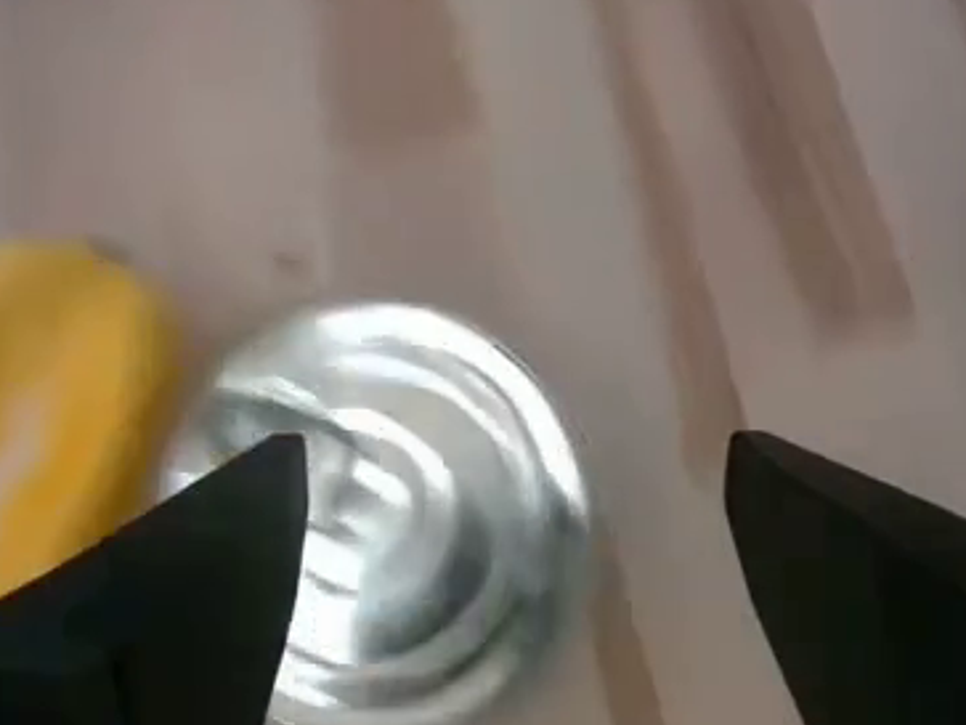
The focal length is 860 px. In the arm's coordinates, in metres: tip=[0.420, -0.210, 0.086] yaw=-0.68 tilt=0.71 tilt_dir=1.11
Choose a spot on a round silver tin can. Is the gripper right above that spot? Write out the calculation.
Round silver tin can: pixel (394, 511)
Going straight down, the gripper lands at: (560, 521)
Offset right in the picture ≈ -0.030 m
Offset up in the picture ≈ 0.002 m
Picture right, in the arm's axes = (cos(yaw), sin(yaw)) = (cos(-0.68), sin(-0.68)) = (0.778, -0.629)
Picture up, in the arm's axes = (-sin(yaw), cos(yaw)) = (0.629, 0.778)
Move = offset right × picture right + offset up × picture up = -0.030 × (0.778, -0.629) + 0.002 × (0.629, 0.778) = (-0.022, 0.020) m
Goal = tip + move = (0.420, -0.210) + (-0.022, 0.020) = (0.398, -0.190) m
Length of the move = √((-0.022)² + 0.020²) = 0.030 m
Lined up (within 0.02 m)? 0.030 ≥ 0.02, so no
